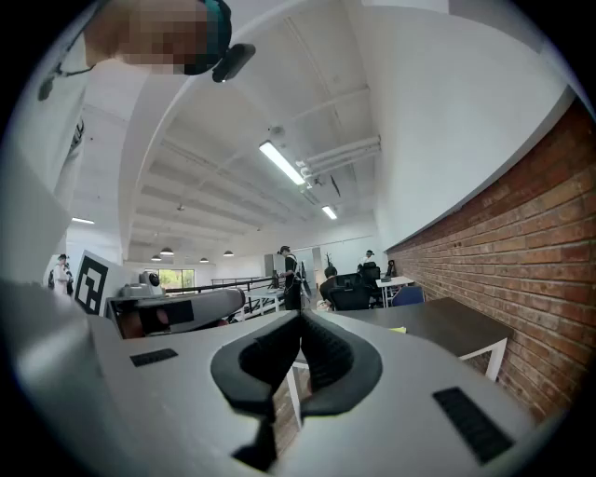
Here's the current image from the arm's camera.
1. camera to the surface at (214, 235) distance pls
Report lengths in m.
It's 6.390 m away.
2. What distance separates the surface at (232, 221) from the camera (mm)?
Depth: 5831 mm.
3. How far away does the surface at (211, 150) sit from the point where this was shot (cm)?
It's 227.7 cm away.
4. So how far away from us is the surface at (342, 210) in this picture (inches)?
Depth: 223.6 in.
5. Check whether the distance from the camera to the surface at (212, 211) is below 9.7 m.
yes
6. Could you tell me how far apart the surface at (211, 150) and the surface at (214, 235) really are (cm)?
The distance is about 506.0 cm.
